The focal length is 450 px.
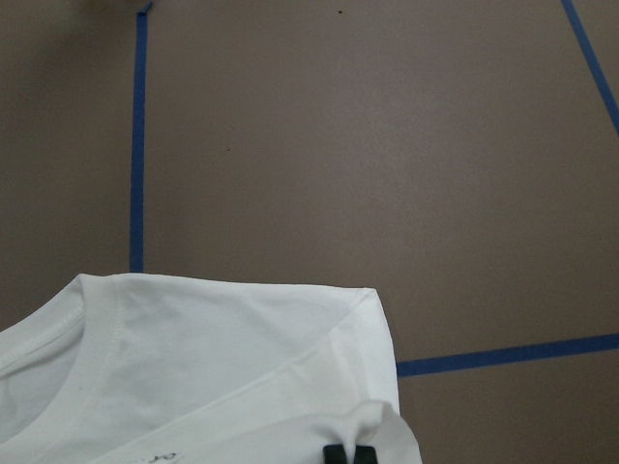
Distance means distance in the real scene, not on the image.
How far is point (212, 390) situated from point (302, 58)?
285 millimetres

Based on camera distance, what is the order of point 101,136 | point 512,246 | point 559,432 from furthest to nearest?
point 101,136 > point 512,246 > point 559,432

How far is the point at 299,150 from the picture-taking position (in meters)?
0.364

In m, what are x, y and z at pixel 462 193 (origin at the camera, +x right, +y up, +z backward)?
(0.118, 0.029, -0.348)

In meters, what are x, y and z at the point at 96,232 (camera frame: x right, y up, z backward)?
(-0.163, -0.001, -0.340)

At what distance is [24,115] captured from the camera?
1.248 feet

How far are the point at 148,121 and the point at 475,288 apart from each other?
0.293 m

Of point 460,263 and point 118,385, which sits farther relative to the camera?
point 460,263

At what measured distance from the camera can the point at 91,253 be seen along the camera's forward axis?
333 millimetres

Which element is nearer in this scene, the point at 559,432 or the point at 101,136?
the point at 559,432

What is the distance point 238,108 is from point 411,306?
0.216 meters

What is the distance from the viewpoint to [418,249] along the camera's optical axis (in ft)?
1.087

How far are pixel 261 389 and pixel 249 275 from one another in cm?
8.0

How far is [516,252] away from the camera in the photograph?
330 mm

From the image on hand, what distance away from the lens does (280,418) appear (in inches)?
11.23

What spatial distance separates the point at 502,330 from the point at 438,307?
45 millimetres

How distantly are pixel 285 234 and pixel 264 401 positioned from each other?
0.119 m

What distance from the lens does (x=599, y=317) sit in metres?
0.311

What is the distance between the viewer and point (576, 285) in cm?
32.0

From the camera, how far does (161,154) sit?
36.4cm

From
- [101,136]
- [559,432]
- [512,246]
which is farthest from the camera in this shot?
[101,136]

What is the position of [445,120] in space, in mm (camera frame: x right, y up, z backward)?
(112, 92, -373)

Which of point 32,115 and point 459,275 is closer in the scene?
point 459,275
